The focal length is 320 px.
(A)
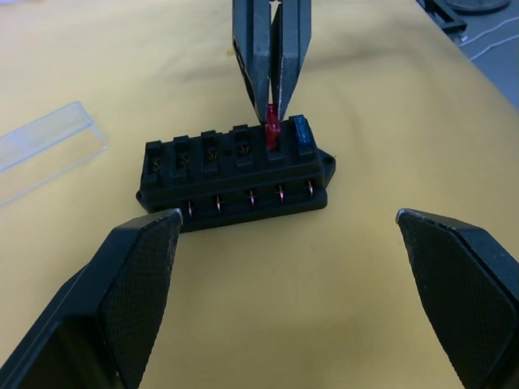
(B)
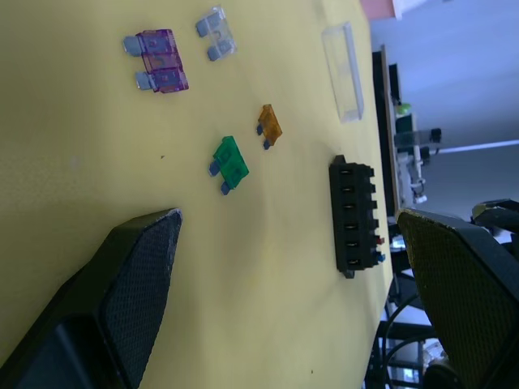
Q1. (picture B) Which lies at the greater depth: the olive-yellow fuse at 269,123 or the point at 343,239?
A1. point at 343,239

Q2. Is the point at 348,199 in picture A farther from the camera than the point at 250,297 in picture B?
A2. yes

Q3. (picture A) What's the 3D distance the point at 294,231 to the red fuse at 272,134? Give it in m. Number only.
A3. 0.050

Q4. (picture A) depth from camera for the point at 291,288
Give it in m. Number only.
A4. 0.141

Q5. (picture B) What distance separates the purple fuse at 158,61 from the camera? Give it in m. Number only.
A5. 0.097

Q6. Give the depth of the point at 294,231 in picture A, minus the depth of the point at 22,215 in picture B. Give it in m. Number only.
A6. 0.096

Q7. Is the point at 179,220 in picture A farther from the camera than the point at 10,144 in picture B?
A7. yes

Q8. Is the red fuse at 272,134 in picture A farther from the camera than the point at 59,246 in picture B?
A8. yes

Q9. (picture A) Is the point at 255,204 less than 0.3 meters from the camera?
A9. yes

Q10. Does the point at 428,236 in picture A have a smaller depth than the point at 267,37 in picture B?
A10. yes

